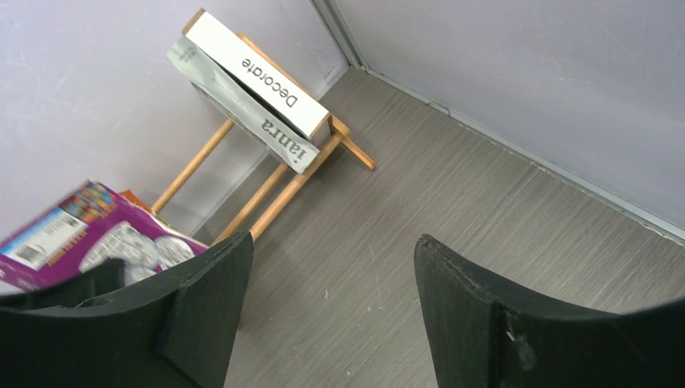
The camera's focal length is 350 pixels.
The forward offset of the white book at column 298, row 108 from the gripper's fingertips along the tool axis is 0.277 m.
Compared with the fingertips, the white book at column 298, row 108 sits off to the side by 0.045 m left.
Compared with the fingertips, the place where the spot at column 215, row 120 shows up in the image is higher.
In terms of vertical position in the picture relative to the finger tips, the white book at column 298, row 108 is further up.
